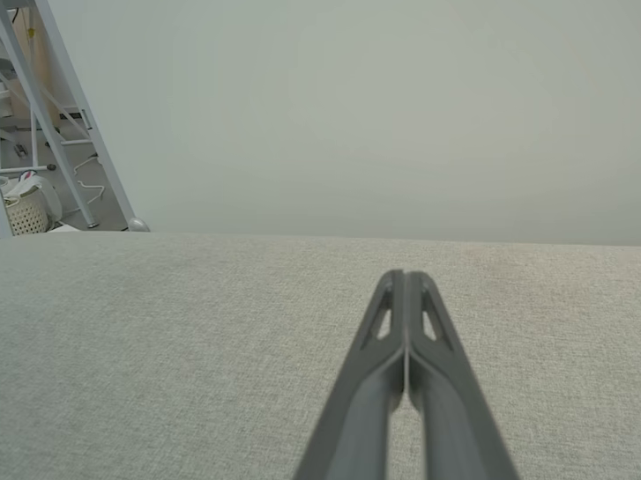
Q1. does the camera sit more than 7 inches from the point at <109, 399>
(yes/no)
A1. Yes

Q2. Which is more close to camera, the point at <45, 351> or the point at <152, 66>?
A2. The point at <45, 351>

Q3. In this picture, how far from the camera is the point at <241, 251> in inches?
A3. 16.7 inches

Q4. How far does the point at <532, 148> sit from the point at <152, 66> in inches?
A4. 21.1 inches

